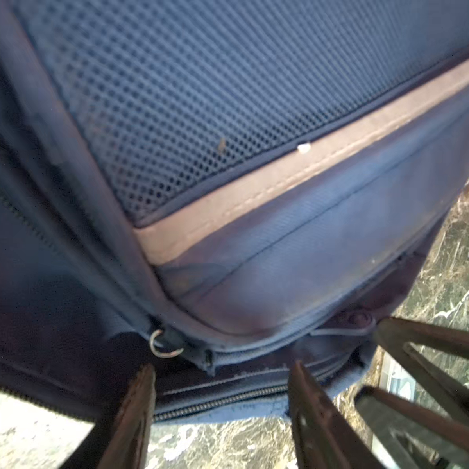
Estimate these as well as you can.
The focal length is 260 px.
Operator: what's the in-plane offset to the bag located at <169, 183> from the tool tip's line
Robot: left: 1.1 centimetres, up: 6.8 centimetres
Operator: the depth at the bag?
Robot: 6.4 centimetres
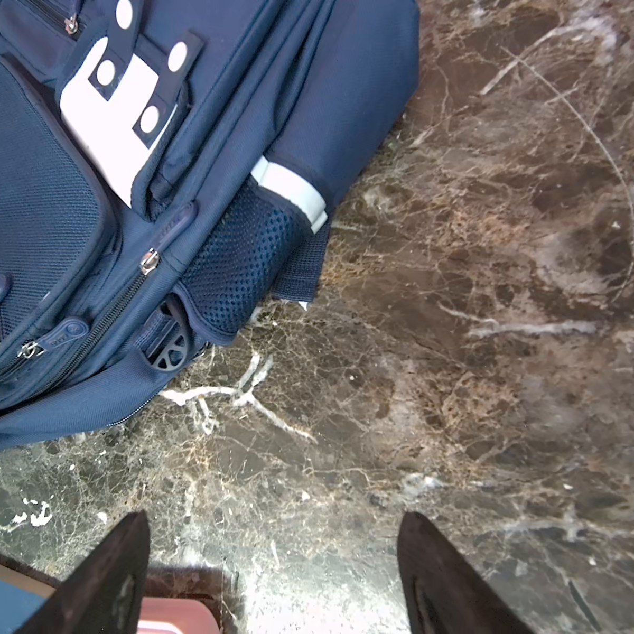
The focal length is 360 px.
Operator: what's the in-plane offset to the bag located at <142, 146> from the tool tip's line
Robot: left: 7.0 centimetres, up: 8.3 centimetres
Operator: the depth at the bag?
Robot: 20.1 centimetres
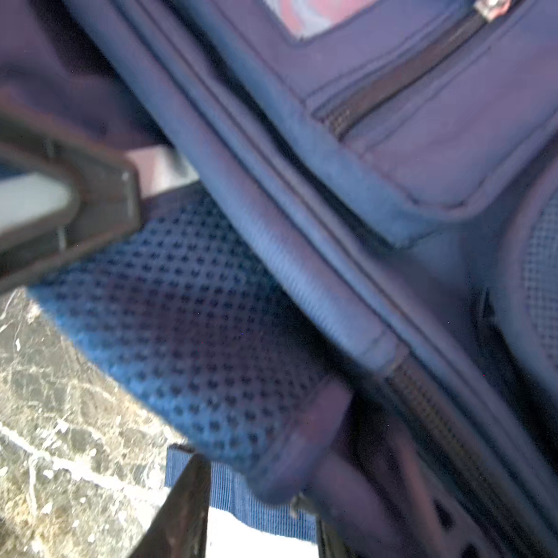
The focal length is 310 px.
Operator: what's the in-plane offset to the zip located at <348, 117> from the tool tip's line
Robot: right: 2.3 centimetres, up: 8.8 centimetres
Operator: the depth at the zip located at <348, 117>?
Robot: 7.6 centimetres
